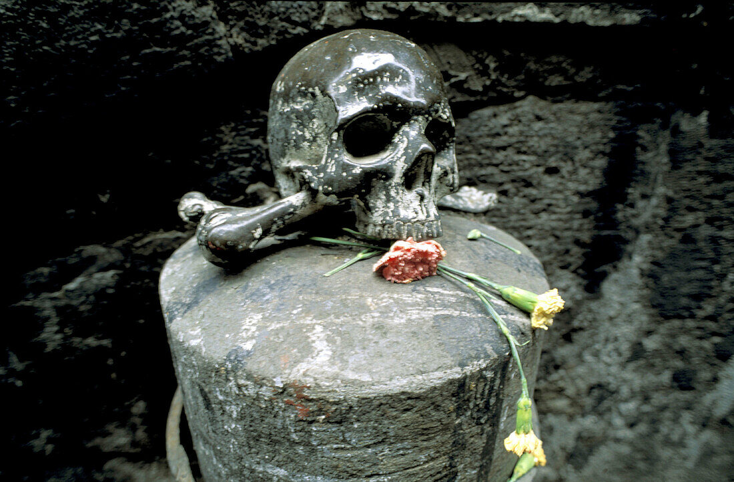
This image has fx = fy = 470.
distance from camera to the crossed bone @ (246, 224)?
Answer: roughly 40.6 cm
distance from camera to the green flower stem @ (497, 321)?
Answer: roughly 36.3 cm
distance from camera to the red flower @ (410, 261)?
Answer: roughly 39.0 cm
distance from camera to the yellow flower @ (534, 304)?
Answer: roughly 37.6 cm
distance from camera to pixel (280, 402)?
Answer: roughly 33.2 cm
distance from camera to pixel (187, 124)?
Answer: roughly 56.8 cm
